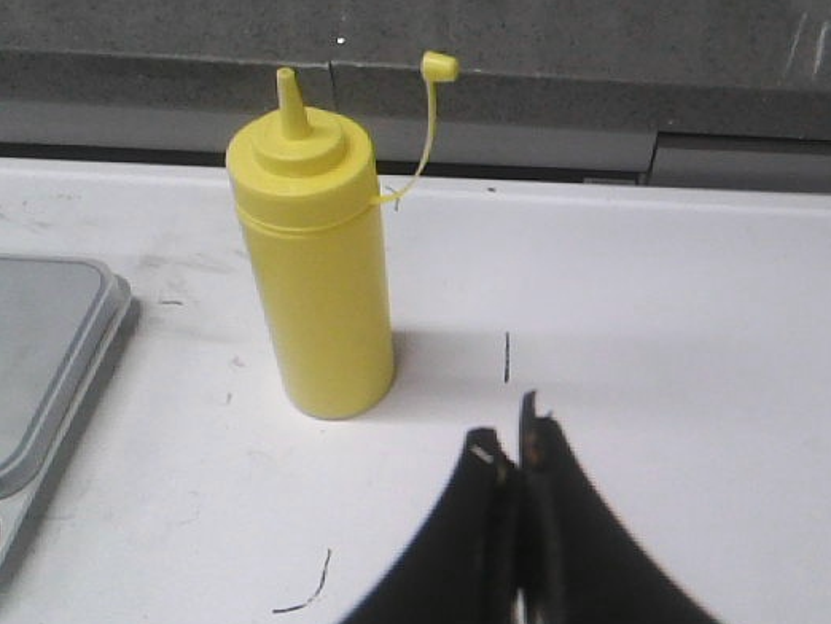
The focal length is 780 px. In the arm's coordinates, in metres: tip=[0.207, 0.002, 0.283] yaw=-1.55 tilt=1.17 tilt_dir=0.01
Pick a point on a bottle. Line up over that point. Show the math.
Bottle: pixel (317, 266)
Going straight down, the gripper lands: below the picture
Gap right in the picture ≈ -0.082 m
Gap up in the picture ≈ 0.187 m
Picture right, in the arm's axes = (cos(yaw), sin(yaw)) = (cos(-1.55), sin(-1.55)) = (0.021, -1.000)
Picture up, in the arm's axes = (-sin(yaw), cos(yaw)) = (1.000, 0.021)
Move = gap right * picture right + gap up * picture up = -0.082 * (0.021, -1.000) + 0.187 * (1.000, 0.021) = (0.185, 0.086) m
Goal = tip + move = (0.207, 0.002) + (0.185, 0.086) = (0.392, 0.088) m
Distance to move = sqrt(0.185^2 + 0.086^2) = 0.204 m
Lined up to begin with (within 0.02 m)? 0.204 >= 0.02, so no
